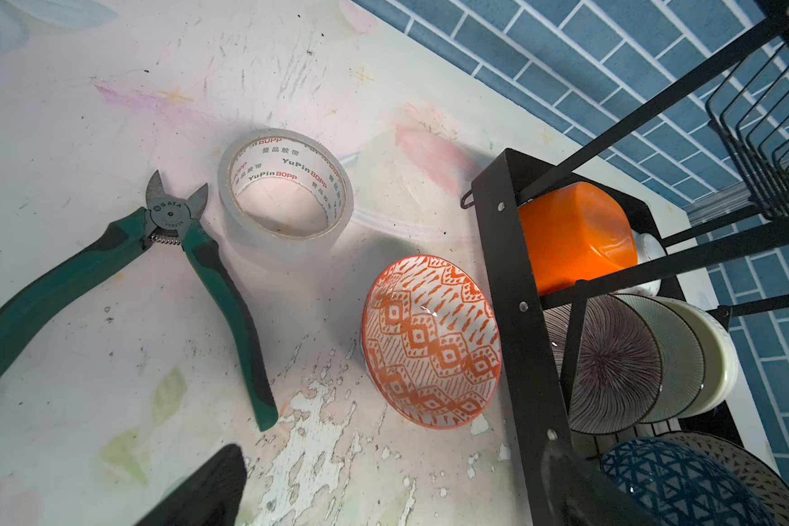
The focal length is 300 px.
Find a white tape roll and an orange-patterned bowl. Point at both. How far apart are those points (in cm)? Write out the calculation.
White tape roll: pixel (276, 154), depth ≈ 24.3 cm
Orange-patterned bowl: pixel (431, 334), depth ≈ 27.1 cm
Offset across the image ≈ 18.8 cm
Depth offset = 27.1 - 24.3 = 2.8 cm
Distance = √(offset across the image² + depth offset²) = √(18.8² + 2.8²) = 19.0 cm
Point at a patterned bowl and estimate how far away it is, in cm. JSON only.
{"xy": [679, 483], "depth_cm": 24.4}
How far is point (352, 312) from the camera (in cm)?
25.9
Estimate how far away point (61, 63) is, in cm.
22.3
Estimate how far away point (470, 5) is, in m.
0.420
